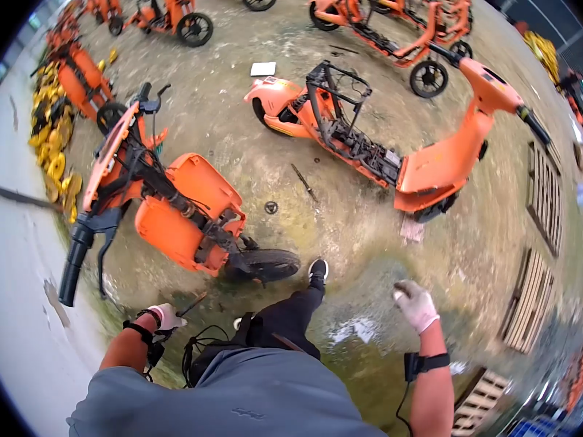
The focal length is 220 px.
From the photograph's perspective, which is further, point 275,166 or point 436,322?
point 275,166

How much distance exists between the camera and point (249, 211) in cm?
134.6

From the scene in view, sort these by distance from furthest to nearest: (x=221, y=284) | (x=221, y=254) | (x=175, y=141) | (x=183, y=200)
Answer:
(x=175, y=141) → (x=221, y=284) → (x=221, y=254) → (x=183, y=200)

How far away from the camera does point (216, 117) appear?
1.40 meters

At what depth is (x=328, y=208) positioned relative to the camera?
4.381ft

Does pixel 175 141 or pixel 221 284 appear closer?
pixel 221 284

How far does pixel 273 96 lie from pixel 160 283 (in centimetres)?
132.6

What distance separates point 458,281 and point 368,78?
1.73 meters

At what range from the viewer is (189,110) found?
141.0 centimetres

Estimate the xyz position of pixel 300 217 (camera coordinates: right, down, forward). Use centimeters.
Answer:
(5.2, -0.8, 132.8)

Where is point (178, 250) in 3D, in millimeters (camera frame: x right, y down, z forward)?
(-347, 96, 620)

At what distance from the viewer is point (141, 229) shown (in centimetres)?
46.6

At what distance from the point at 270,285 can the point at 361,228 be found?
0.65 meters

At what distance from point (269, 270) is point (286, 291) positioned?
22.3 centimetres

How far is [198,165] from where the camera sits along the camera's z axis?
0.56 m

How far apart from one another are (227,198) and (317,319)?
947 millimetres

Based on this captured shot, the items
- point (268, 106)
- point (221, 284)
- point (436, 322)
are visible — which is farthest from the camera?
point (221, 284)

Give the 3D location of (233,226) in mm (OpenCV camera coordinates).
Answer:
(-222, 29, 843)

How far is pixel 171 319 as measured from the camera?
49.2cm

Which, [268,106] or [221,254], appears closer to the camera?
[221,254]

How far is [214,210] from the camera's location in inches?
28.12

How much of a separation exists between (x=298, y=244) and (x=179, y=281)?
80.3cm

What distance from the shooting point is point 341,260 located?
50.49 inches
